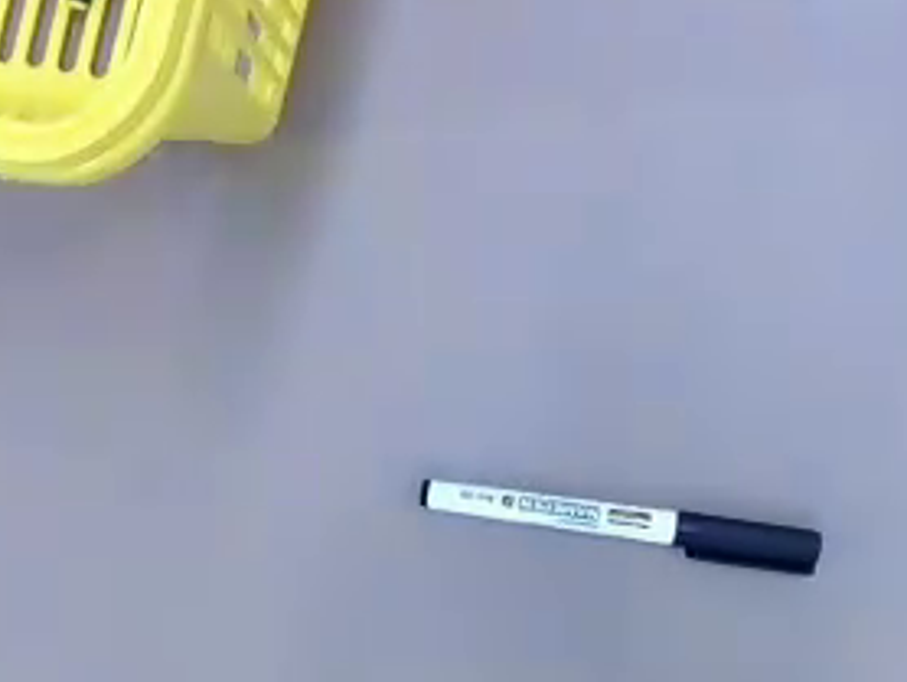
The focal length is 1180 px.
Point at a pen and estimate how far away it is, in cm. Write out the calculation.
Position in the image: (706, 536)
Edges: (424, 496), (817, 554)
Apparent size = √((817 − 424)² + (554 − 496)²) = 397 px
Physical size ≈ 13.7 cm
Depth = focal length × physical size ÷ apparent size = 1180 × 13.7 ÷ 397 = 40.7 cm
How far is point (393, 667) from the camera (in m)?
0.419
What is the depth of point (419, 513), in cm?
41.2
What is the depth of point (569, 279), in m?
0.393
